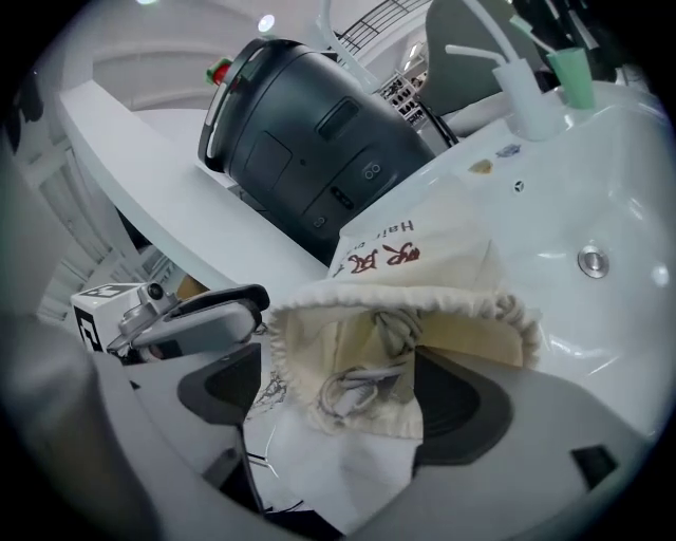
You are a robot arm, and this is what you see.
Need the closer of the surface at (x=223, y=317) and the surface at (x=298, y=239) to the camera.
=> surface at (x=223, y=317)
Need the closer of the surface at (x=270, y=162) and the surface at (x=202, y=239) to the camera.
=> surface at (x=202, y=239)
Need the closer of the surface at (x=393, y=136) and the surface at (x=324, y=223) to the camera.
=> surface at (x=393, y=136)
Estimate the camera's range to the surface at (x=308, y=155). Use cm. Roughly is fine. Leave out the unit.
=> 39
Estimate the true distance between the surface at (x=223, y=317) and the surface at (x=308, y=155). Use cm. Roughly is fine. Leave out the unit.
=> 46
